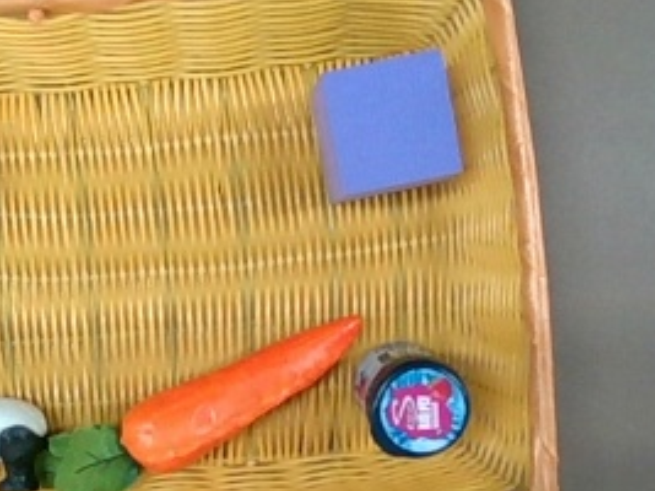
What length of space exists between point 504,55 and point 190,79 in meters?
0.167

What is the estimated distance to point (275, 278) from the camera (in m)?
0.528

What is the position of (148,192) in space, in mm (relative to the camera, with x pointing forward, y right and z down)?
(525, -99, -28)

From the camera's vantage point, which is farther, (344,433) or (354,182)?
(344,433)

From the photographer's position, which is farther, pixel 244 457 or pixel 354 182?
pixel 244 457

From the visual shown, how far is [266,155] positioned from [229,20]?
0.249 ft

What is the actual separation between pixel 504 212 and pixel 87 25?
0.228 meters

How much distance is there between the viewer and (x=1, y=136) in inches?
20.45

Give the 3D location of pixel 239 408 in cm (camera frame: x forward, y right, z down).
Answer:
(49.5, -4.7, 8.6)

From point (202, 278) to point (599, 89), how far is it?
244 mm

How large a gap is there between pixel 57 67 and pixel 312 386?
218mm

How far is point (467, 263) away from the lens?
51.8cm

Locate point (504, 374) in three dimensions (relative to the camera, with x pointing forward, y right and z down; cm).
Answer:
(49.4, 9.1, 6.7)

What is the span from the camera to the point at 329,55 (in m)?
0.529

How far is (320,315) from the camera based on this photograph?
0.529 m

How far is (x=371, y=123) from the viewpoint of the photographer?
0.472 meters

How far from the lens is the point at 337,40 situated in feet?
1.708

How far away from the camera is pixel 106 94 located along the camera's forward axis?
526 millimetres

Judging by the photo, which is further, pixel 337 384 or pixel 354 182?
pixel 337 384

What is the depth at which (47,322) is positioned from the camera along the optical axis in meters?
0.517

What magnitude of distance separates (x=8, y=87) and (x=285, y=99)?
151mm
